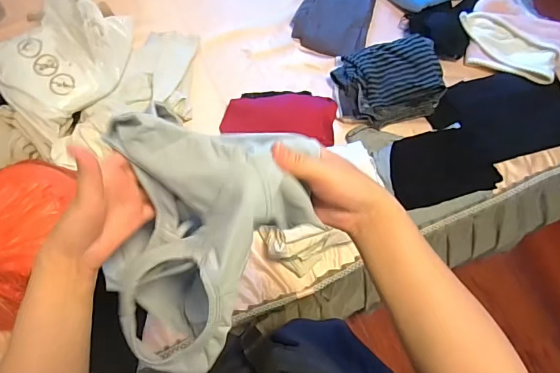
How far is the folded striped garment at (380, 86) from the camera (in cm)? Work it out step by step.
Edge pixels: (337, 97), (442, 68)
True size: about 27.6 cm
Size in pixels = sqrt((442 - 337)^2 + (97 - 68)^2) = 109 px
Focal length: about 410 px
Distance from the camera = focal length * true size / size in pixels = 410 * 27.6 / 109 = 103.8 cm
